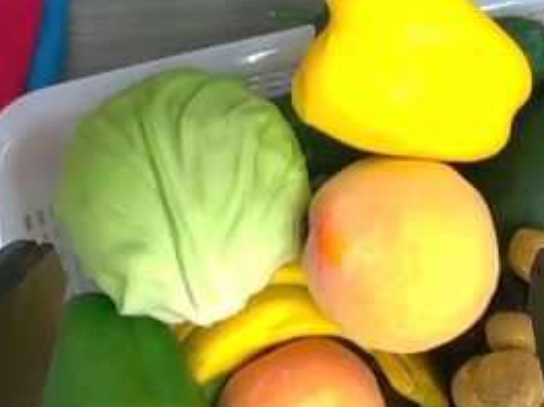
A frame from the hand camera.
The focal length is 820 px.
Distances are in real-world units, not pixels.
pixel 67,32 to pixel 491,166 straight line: 23.6 cm
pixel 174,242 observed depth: 29.0 cm
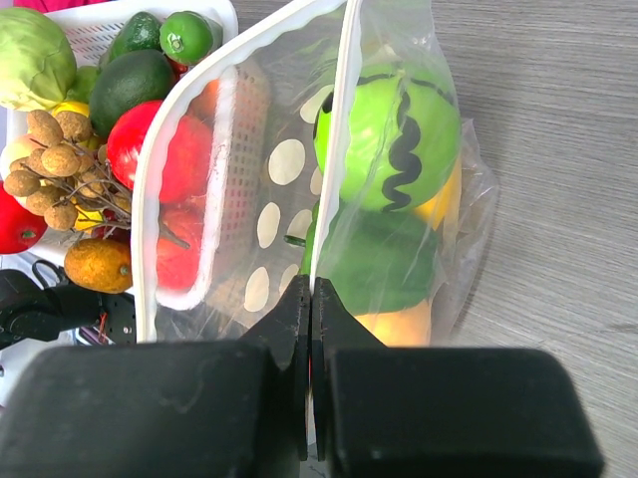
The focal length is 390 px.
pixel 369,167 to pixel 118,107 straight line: 23.4 cm
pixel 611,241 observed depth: 27.4 cm
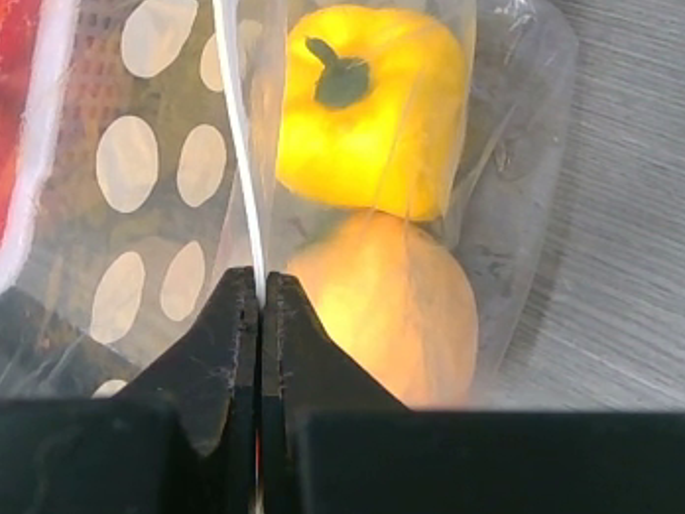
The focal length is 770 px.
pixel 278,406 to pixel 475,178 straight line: 25.9 cm
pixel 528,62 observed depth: 31.6 cm
